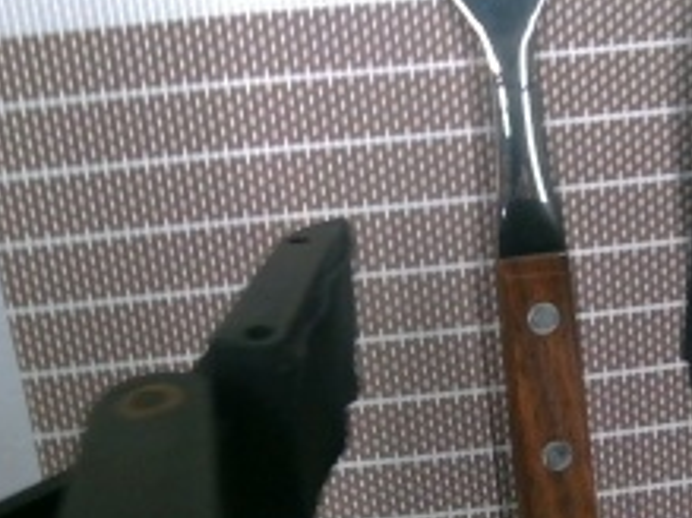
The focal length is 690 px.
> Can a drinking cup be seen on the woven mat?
No, there is no drinking cup in view.
> Give me the range from the camera to the brown wooden riveted handle located at 535,260. Report lengths in cm. Leave out the unit.
12.6
> In the actual world, pixel 620,336 is how far from pixel 503,333 (cm)? Leave out the unit.
2.6
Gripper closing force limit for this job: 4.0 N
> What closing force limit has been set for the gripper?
The gripper closing force limit is set to 4.0 N.
> What's the camera's distance to pixel 503,333 (cm)? Leave out the unit.
13.0
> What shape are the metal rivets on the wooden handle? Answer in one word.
Round
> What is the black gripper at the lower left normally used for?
It is normally used for grasping and holding objects.
> What is the direct line distance between pixel 339,74 and the brown wooden riveted handle located at 535,260 (cm)? Leave out the unit.
5.1
